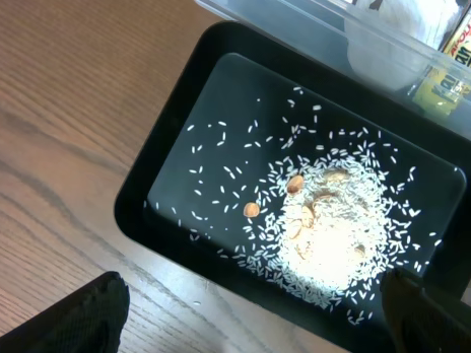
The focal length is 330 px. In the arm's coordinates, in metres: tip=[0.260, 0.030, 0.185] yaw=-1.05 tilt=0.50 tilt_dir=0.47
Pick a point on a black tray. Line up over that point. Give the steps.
Black tray: at (243, 69)
Where the gripper would land: (242, 219)
Gap right in the image ≈ -0.002 m
Gap up in the image ≈ 0.133 m
Image right, in the arm's axes = (cos(yaw), sin(yaw)) = (cos(-1.05), sin(-1.05)) = (0.498, -0.867)
Image up, in the arm's axes = (-sin(yaw), cos(yaw)) = (0.867, 0.498)
Move = gap right · image right + gap up · image up = -0.002 · (0.498, -0.867) + 0.133 · (0.867, 0.498) = (0.114, 0.068) m
New position = tip + move = (0.260, 0.030) + (0.114, 0.068) = (0.374, 0.098) m
Distance to move = √(0.114² + 0.068²) = 0.133 m
Lined up before the move (within 0.02 m)? 0.133 ≥ 0.02, so no
